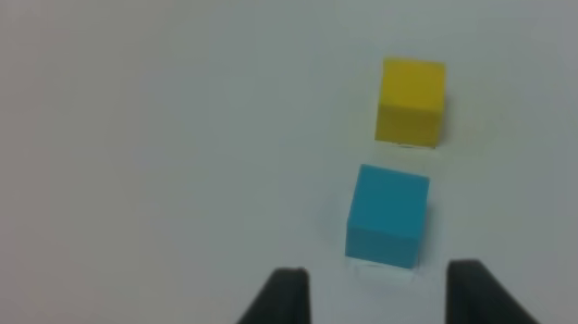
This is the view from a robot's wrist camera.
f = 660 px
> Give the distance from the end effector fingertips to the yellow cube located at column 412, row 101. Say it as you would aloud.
Two hundred ninety-nine millimetres
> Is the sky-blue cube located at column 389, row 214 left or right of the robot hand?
Right
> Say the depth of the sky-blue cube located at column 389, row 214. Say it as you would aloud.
Three hundred sixty-six millimetres
